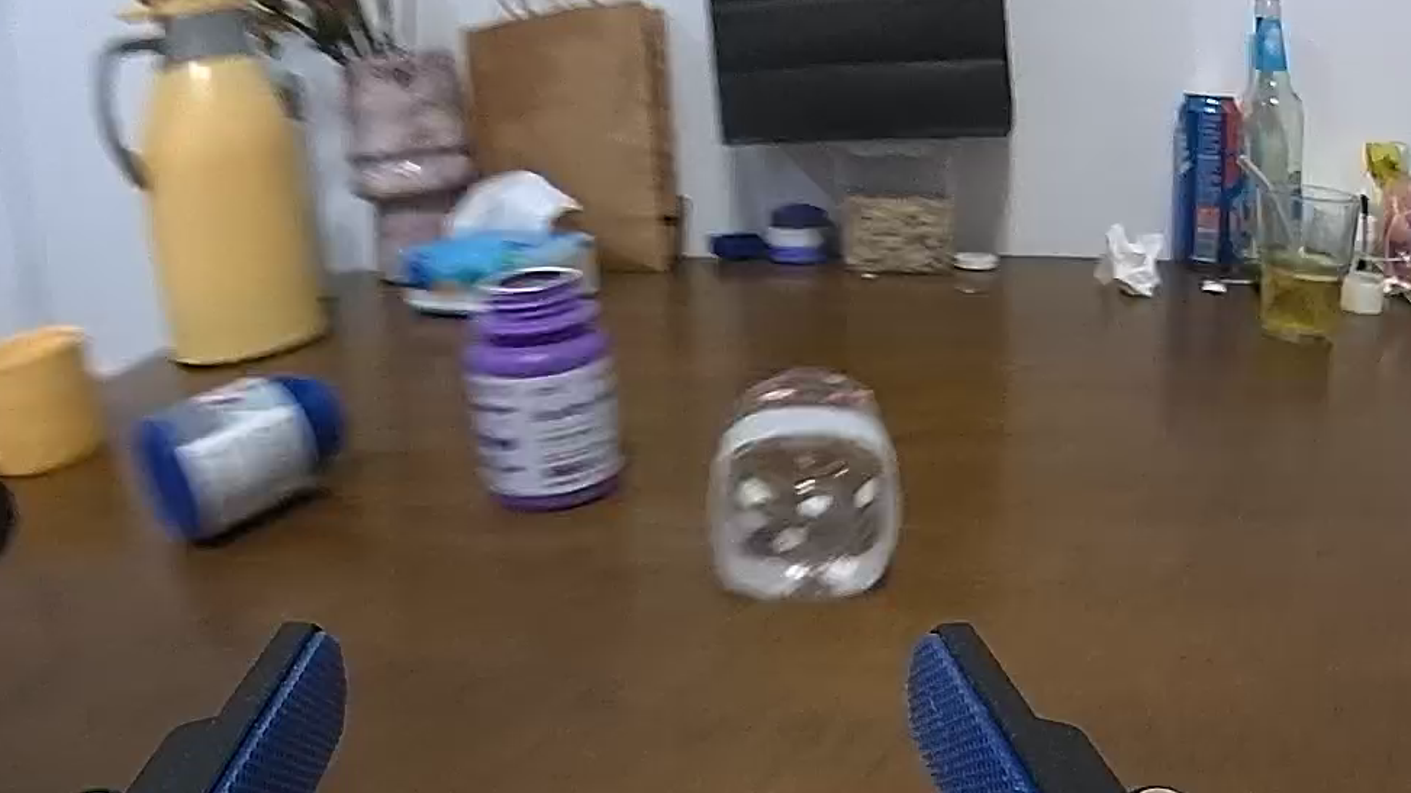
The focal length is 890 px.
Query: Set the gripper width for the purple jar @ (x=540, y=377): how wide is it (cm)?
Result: 6.4
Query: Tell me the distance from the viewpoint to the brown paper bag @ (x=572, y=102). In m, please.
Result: 0.837
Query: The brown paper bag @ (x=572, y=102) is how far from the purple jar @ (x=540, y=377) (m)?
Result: 0.541
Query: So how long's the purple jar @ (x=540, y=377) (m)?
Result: 0.105
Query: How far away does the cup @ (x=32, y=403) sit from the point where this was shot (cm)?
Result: 47.5
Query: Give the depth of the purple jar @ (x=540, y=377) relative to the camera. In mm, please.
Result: 371
